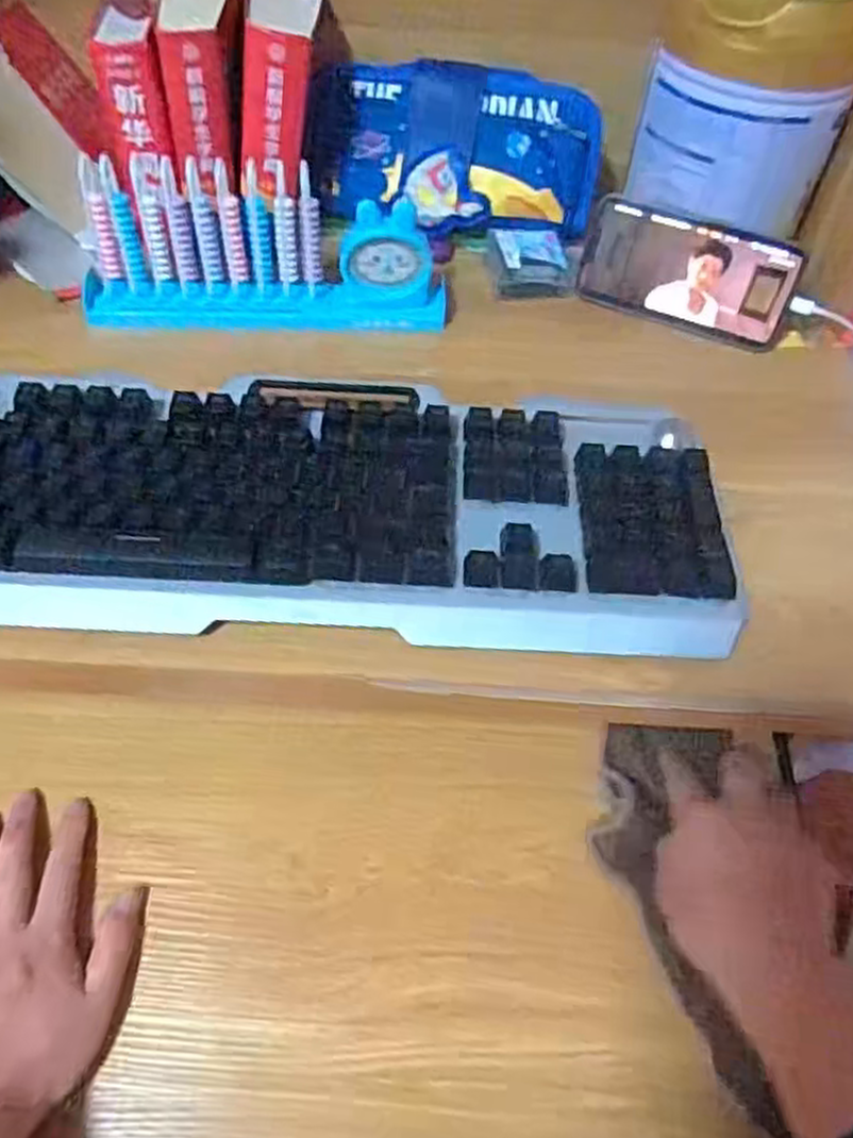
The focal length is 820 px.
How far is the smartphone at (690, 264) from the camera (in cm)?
57.9
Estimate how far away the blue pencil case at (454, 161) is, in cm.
62.5
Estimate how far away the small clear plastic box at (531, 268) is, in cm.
60.8
